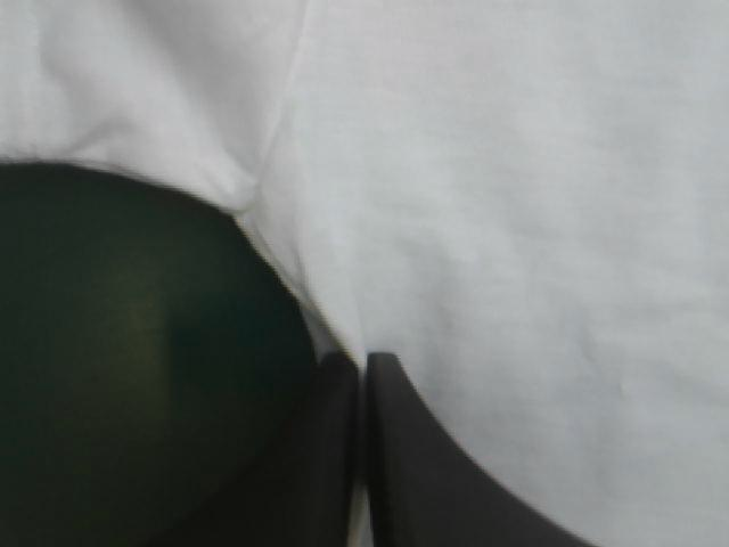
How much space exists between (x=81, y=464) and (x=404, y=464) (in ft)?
0.262

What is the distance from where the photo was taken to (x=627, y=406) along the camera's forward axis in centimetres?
11.9

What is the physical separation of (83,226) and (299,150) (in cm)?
4.6

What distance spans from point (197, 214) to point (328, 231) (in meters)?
0.027

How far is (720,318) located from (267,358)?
9.3 cm

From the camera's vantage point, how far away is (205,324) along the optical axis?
11.6 centimetres

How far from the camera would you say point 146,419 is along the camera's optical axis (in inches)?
4.67

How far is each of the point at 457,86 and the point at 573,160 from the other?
2.8cm

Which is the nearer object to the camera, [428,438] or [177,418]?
[428,438]

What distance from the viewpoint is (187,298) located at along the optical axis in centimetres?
11.5

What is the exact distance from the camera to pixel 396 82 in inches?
4.44

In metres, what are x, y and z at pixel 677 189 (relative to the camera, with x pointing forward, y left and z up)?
(0.113, -0.063, 0.011)

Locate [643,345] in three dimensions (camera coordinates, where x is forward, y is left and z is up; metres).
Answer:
(0.116, -0.058, -0.021)

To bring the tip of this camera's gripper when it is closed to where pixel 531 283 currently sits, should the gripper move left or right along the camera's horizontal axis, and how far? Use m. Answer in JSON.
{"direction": "right", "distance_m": 0.034}

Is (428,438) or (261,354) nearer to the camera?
(428,438)

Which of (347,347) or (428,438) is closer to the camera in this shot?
(428,438)

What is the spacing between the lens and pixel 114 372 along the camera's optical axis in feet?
0.384

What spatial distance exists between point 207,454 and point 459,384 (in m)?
0.055

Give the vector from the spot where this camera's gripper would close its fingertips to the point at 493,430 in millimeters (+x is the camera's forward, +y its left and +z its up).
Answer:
(1, -27, -8)

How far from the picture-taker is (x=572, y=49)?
0.363ft

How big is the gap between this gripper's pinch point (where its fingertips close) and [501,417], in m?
0.029

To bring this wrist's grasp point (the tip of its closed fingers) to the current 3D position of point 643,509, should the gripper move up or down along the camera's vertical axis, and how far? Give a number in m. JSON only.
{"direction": "down", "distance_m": 0.025}

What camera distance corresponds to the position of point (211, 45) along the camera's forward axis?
10.8cm

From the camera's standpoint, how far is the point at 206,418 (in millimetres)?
119

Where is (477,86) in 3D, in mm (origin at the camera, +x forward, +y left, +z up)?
(112, -23, 32)
